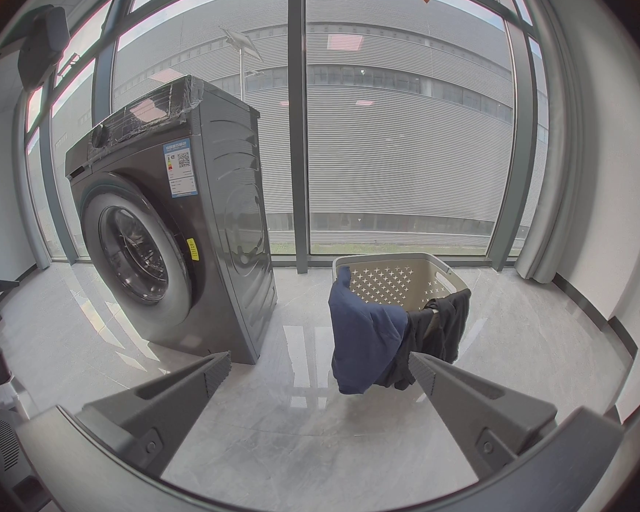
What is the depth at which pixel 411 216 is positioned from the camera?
1147mm

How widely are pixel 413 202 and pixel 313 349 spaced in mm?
1011

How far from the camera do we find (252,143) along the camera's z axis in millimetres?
546

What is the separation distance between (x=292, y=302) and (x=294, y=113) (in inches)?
35.63

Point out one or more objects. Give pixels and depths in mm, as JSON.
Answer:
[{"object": "ribbed grey building", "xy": [402, 146], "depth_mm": 951}]

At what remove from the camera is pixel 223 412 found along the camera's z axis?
1.463ft

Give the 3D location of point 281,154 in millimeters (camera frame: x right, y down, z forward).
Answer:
(-206, -556, 960)

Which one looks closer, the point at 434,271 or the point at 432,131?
the point at 434,271

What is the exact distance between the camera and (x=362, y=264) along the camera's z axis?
2.056 ft

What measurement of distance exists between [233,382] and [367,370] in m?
0.47

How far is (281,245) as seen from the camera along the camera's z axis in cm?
122.7

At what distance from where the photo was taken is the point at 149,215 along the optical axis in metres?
0.29

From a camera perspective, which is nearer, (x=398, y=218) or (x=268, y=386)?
(x=268, y=386)

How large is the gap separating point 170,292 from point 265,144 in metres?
0.89

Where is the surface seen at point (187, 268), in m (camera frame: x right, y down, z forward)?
(-0.307, 0.028, 0.387)

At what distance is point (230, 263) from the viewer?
1.476 feet

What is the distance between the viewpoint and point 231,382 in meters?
0.54

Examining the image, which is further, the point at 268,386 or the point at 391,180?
the point at 391,180
